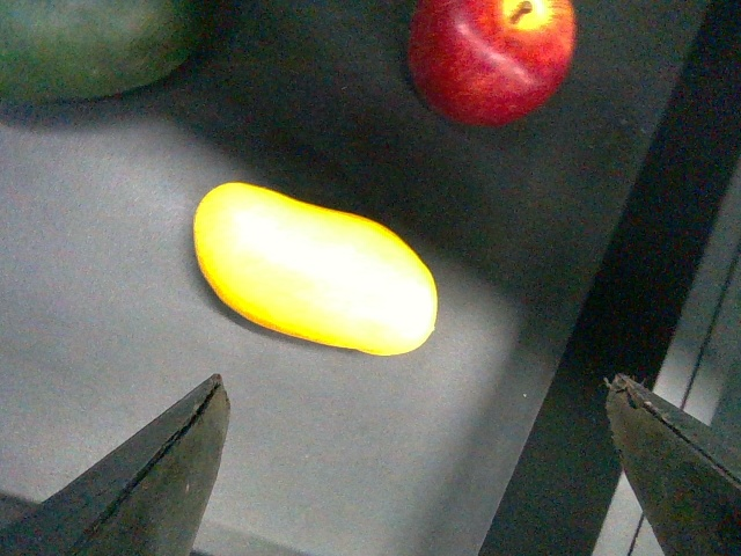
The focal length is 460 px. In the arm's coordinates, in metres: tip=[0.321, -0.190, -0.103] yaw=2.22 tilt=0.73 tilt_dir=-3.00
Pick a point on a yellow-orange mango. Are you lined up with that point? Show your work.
Yellow-orange mango: at (314, 270)
Spot straight below the gripper: (268, 352)
Offset right in the picture ≈ 0.007 m
Offset up in the picture ≈ 0.036 m
Picture right, in the arm's axes = (cos(yaw), sin(yaw)) = (cos(2.22), sin(2.22)) = (-0.605, 0.797)
Picture up, in the arm's axes = (-sin(yaw), cos(yaw)) = (-0.797, -0.605)
Move = offset right · picture right + offset up · picture up = 0.007 · (-0.605, 0.797) + 0.036 · (-0.797, -0.605) = (-0.033, -0.016) m
Target = tip + move = (0.321, -0.190) + (-0.033, -0.016) = (0.288, -0.206) m
Distance to move = √((-0.033)² + (-0.016)²) = 0.037 m
Lined up (within 0.02 m)? 0.037 ≥ 0.02, so no
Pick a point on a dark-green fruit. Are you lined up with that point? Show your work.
Dark-green fruit: at (81, 39)
Spot straight below the gripper: (268, 352)
Offset right in the picture ≈ -0.084 m
Offset up in the picture ≈ 0.119 m
Picture right, in the arm's axes = (cos(yaw), sin(yaw)) = (cos(2.22), sin(2.22)) = (-0.605, 0.797)
Picture up, in the arm's axes = (-sin(yaw), cos(yaw)) = (-0.797, -0.605)
Move = offset right · picture right + offset up · picture up = -0.084 · (-0.605, 0.797) + 0.119 · (-0.797, -0.605) = (-0.044, -0.139) m
Target = tip + move = (0.321, -0.190) + (-0.044, -0.139) = (0.277, -0.329) m
Distance to move = √((-0.044)² + (-0.139)²) = 0.146 m
Lined up (within 0.02 m)? 0.146 ≥ 0.02, so no
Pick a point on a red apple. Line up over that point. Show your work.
Red apple: at (492, 52)
Spot straight below the gripper: (268, 352)
Offset right in the picture ≈ 0.080 m
Offset up in the picture ≈ 0.138 m
Picture right, in the arm's axes = (cos(yaw), sin(yaw)) = (cos(2.22), sin(2.22)) = (-0.605, 0.797)
Picture up, in the arm's axes = (-sin(yaw), cos(yaw)) = (-0.797, -0.605)
Move = offset right · picture right + offset up · picture up = 0.080 · (-0.605, 0.797) + 0.138 · (-0.797, -0.605) = (-0.158, -0.020) m
Target = tip + move = (0.321, -0.190) + (-0.158, -0.020) = (0.163, -0.210) m
Distance to move = √((-0.158)² + (-0.020)²) = 0.159 m
Already lined up (within 0.02 m)? 0.159 ≥ 0.02, so no
